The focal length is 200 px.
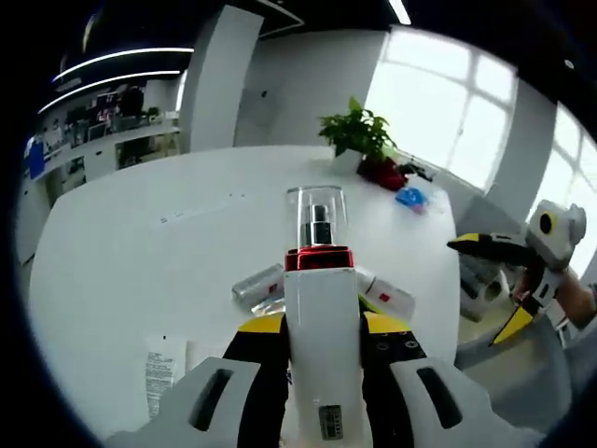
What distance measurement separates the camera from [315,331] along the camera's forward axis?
0.293 feet

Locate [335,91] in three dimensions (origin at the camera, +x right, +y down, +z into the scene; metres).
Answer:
(0.211, -1.717, 2.019)

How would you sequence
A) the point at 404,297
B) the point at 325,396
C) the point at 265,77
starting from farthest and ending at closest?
1. the point at 265,77
2. the point at 404,297
3. the point at 325,396

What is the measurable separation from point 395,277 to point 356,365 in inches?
11.98

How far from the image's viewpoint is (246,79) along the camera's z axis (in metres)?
2.454

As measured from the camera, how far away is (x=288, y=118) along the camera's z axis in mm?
2446

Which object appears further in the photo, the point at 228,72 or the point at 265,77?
the point at 265,77

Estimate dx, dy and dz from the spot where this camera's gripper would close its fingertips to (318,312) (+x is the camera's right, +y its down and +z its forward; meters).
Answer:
(0.003, -0.010, -0.032)

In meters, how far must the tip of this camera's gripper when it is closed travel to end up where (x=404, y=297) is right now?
0.213

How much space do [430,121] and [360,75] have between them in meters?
0.987

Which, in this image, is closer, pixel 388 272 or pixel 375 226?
pixel 388 272

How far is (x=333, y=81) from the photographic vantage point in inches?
77.42

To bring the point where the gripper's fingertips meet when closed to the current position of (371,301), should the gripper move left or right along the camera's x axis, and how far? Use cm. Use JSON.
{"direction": "right", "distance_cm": 8.9}

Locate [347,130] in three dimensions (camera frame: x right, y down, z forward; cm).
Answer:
(13.7, -47.2, 84.4)

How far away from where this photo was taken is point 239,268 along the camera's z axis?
29.3 cm

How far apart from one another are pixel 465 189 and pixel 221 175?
2.199m

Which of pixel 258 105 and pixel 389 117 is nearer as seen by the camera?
pixel 389 117

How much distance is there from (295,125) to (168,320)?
2.765 m

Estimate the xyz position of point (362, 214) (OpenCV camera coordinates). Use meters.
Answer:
(0.130, -0.048, 0.573)

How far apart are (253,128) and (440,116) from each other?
2690mm

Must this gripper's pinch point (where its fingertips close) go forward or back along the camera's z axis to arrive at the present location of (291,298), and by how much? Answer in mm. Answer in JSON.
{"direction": "back", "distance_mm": 27}

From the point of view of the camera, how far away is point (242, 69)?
179.7 cm

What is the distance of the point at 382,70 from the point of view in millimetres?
1646

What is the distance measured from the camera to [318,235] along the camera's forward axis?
0.106 m

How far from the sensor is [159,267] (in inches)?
9.37

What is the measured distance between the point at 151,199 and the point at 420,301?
66.6cm

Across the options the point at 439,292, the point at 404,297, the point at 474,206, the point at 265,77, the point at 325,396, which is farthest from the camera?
the point at 265,77
